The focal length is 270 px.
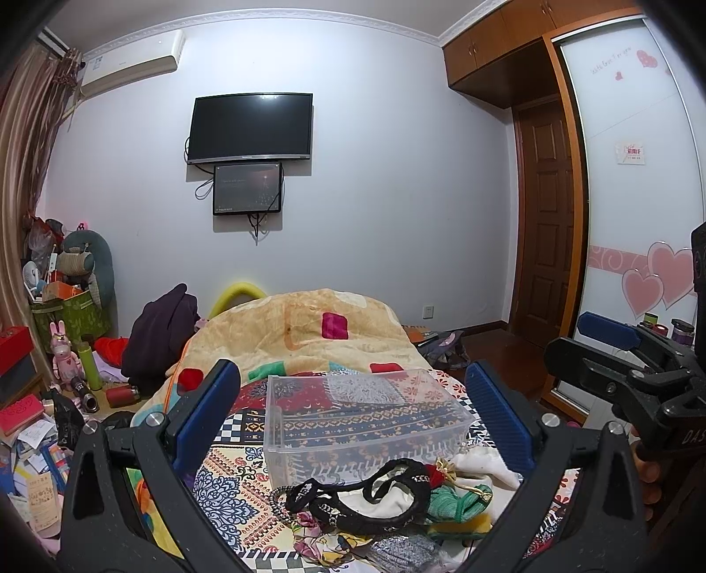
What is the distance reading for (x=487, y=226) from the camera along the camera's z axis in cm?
200.8

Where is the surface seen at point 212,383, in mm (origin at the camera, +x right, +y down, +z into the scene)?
(-53, 38, 88)

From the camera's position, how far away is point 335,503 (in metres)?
0.195

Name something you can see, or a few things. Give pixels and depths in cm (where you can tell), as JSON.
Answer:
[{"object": "white cloth bag", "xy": [485, 462], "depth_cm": 24.3}, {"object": "folded orange quilt", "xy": [318, 331], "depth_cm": 81.8}, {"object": "wardrobe door", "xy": [639, 264]}, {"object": "empty clear plastic box", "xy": [362, 418]}, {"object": "green knitted pouch", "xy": [454, 500], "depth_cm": 17.9}]

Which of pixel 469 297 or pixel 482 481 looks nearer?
pixel 482 481

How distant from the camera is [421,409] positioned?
426 mm

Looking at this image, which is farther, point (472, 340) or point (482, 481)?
point (472, 340)

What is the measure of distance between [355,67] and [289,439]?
6.712ft

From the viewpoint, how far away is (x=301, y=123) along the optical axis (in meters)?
1.364

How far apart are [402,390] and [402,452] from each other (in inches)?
6.89

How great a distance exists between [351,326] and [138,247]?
142.4cm

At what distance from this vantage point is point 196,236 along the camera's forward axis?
139.4cm

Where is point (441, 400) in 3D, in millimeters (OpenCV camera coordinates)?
(132, 175, 368)

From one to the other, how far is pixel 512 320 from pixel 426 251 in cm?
111.7

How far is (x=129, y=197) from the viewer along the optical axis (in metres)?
1.185

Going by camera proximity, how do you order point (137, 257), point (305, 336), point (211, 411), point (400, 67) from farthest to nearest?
point (400, 67), point (137, 257), point (305, 336), point (211, 411)

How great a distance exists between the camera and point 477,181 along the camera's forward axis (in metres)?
1.891

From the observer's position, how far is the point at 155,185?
1235 millimetres
